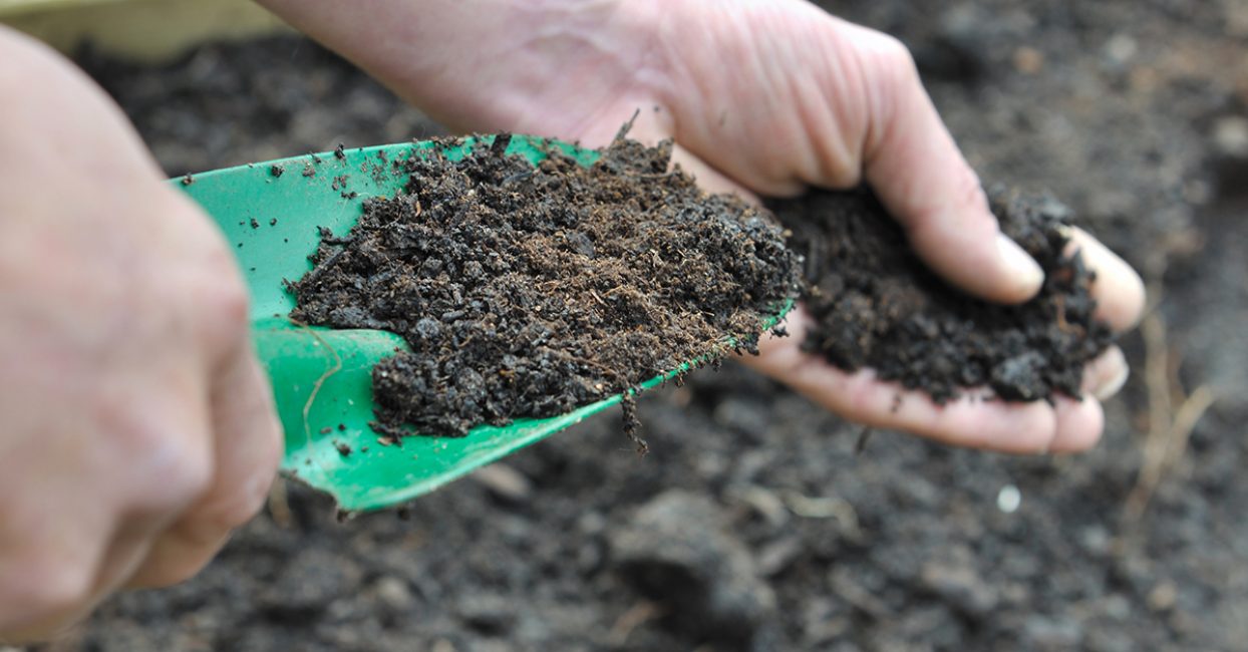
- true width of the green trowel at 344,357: 8 centimetres
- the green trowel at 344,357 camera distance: 36 centimetres
